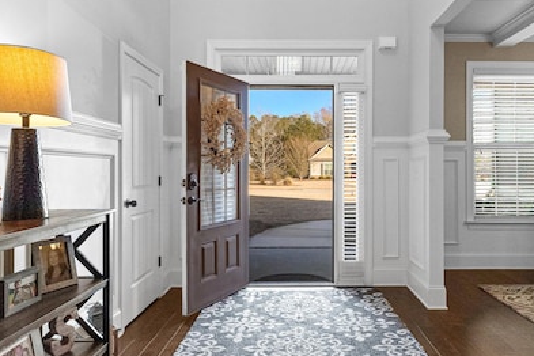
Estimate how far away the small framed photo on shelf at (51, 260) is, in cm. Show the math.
Endpoints: (47, 239), (62, 289)
Actual size ~ 21.8 cm
Size in the image = sqrt((62 - 47)**2 + (289 - 239)**2) = 52 px
Focal length ~ 430 px
Depth = focal length * actual size / size in the image = 430 * 21.8 / 52 = 180.3 cm
